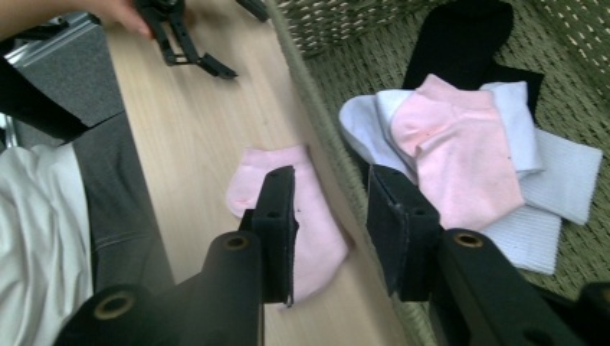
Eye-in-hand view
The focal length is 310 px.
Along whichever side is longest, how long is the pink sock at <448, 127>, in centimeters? 12.8 centimeters
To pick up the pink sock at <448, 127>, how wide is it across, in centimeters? 8.4 centimeters
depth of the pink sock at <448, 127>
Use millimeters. 265 millimeters
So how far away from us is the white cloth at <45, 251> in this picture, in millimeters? 364 millimeters
